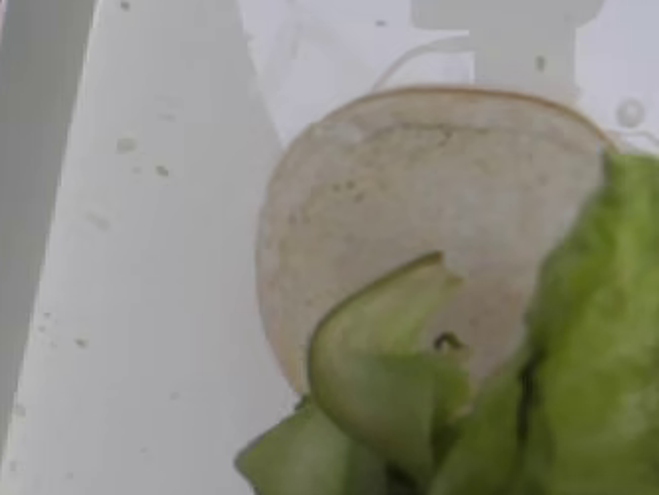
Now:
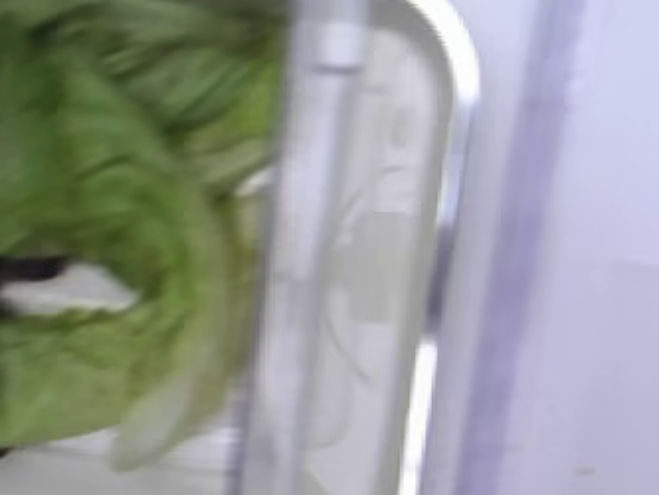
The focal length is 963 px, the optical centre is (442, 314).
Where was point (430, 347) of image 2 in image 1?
out of view
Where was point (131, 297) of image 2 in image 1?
out of view
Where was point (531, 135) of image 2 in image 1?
out of view
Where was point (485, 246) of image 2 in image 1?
out of view
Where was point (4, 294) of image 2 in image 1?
out of view
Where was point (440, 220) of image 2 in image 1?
out of view
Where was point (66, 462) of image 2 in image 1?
out of view
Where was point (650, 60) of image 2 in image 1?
out of view
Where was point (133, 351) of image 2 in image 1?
out of view
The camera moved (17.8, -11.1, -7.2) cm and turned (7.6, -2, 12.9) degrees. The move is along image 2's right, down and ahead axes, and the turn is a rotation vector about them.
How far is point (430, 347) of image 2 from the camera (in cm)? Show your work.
In image 1: out of view, so can't triangulate
Depth ≈ 26.3 cm
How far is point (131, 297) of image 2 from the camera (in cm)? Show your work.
In image 1: out of view, so can't triangulate
Depth ≈ 25.1 cm
